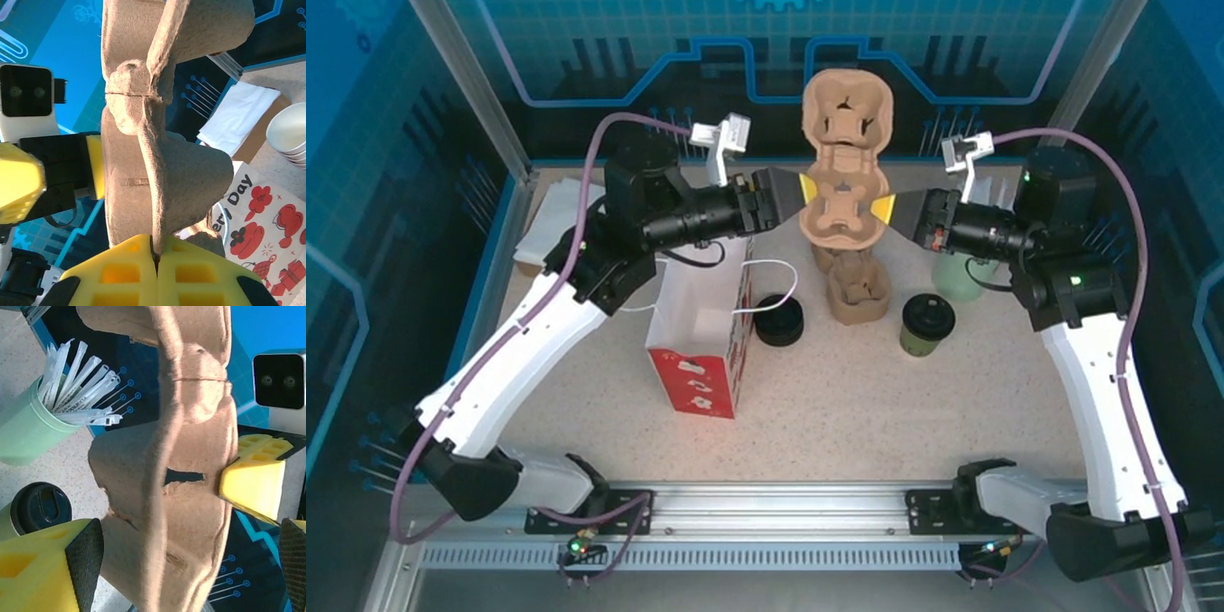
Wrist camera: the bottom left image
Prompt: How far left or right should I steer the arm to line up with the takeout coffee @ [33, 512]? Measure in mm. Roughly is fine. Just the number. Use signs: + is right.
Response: -209

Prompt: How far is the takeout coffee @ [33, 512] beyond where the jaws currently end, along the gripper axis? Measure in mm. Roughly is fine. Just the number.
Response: 235

